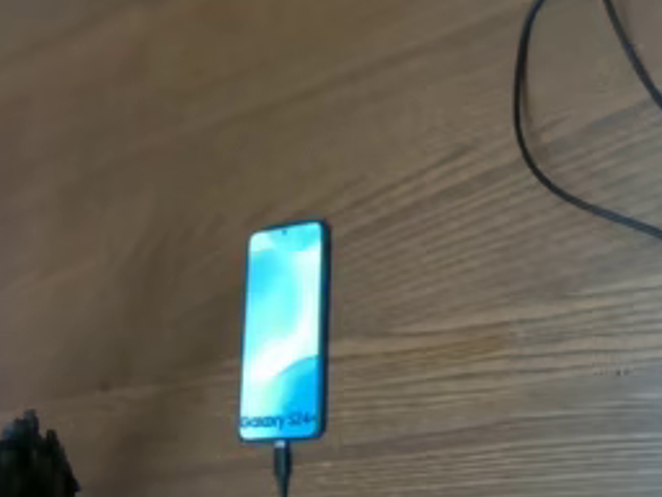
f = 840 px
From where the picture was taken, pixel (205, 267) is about 0.727 m away.
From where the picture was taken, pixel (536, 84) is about 0.565 m away.
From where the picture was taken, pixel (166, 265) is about 0.756 m away.
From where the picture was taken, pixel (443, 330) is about 0.574 m away.
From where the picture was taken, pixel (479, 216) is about 0.574 m away.
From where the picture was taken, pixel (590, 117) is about 0.534 m away.
